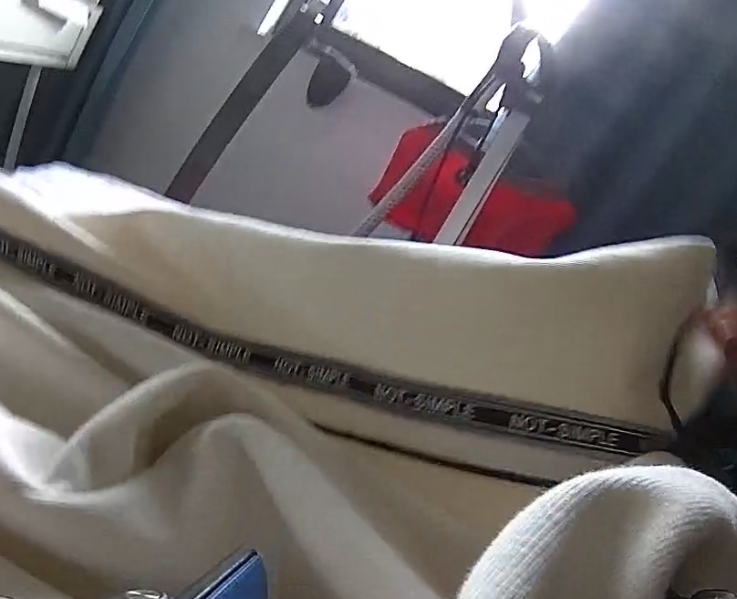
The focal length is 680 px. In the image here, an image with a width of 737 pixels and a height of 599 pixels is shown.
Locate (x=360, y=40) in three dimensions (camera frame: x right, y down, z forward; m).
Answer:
(-0.030, -0.693, 1.744)

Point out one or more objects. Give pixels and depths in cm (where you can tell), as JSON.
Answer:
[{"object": "red bag", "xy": [524, 216], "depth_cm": 124.7}, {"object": "cream garment", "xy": [57, 383]}]

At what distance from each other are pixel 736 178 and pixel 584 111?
41.5cm

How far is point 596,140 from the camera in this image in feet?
5.129

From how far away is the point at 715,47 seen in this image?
57.56 inches

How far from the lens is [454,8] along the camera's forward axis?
1754mm

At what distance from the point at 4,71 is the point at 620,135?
62.24 inches

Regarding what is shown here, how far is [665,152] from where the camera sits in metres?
1.536

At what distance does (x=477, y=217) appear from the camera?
1.255m

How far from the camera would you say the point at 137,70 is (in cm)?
176.4

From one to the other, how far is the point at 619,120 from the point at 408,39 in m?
0.620

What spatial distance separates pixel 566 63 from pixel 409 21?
480mm

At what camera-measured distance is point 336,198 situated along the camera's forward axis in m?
1.758

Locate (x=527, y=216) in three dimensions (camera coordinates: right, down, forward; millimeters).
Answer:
(292, -157, 1248)

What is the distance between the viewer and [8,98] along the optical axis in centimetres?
158.4
